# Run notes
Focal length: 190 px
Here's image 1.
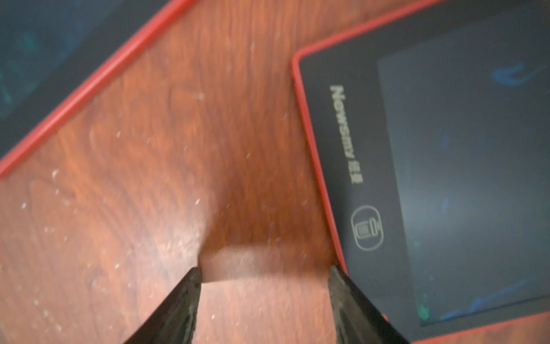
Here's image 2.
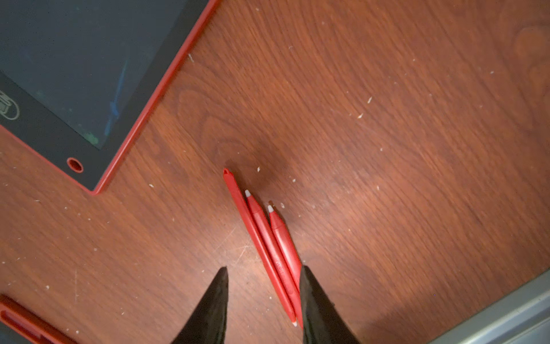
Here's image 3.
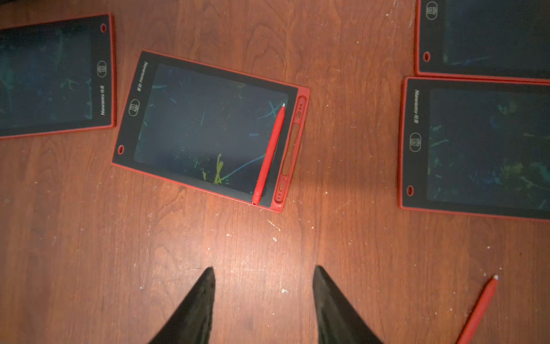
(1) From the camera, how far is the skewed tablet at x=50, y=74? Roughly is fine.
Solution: Maybe 25 cm.
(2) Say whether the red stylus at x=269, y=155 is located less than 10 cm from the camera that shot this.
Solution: no
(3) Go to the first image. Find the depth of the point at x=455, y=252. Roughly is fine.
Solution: Approximately 9 cm.
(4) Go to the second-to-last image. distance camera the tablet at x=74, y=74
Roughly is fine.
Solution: Roughly 11 cm.
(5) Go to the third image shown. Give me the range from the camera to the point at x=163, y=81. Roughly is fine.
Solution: Around 24 cm.
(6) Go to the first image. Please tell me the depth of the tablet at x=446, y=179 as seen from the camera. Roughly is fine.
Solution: Close to 8 cm.
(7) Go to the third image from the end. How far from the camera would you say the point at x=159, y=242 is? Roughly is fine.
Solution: Around 9 cm.
